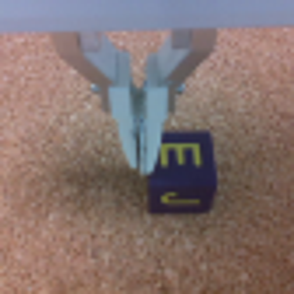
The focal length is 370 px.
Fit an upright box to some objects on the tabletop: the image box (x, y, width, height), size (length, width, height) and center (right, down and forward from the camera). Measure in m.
purple letter cube: [147, 133, 70, 81]; [0.036, 0.033, 0.036]; [0.018, 0.017, 0.208] m

